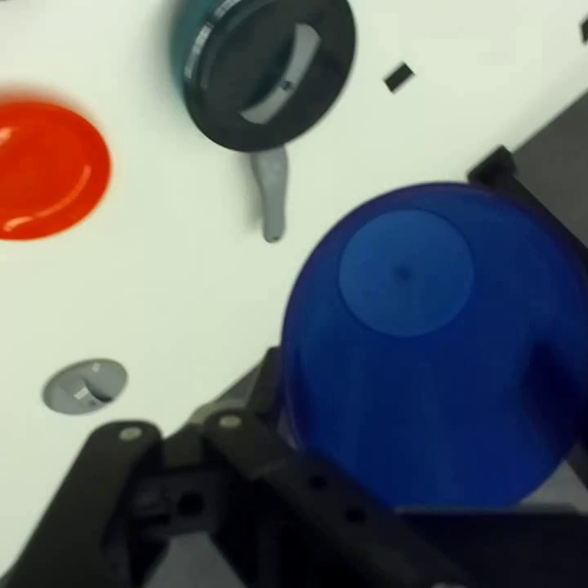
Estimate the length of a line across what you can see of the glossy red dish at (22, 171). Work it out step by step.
Actual size ≈ 8.9 cm
Opposite edges: (21, 93), (21, 240)
Size in pixels = 240 − 93 = 147 px
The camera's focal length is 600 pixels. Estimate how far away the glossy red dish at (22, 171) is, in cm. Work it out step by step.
Distance = focal length × actual size / size in pixels = 600 × 8.9 / 147 = 36.3 cm
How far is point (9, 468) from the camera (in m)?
0.580
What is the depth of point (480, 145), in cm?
54.5
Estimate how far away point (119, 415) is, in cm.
59.5
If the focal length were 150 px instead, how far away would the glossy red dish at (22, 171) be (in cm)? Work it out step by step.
Distance = focal length × actual size / size in pixels = 150 × 8.9 / 147 = 9.1 cm
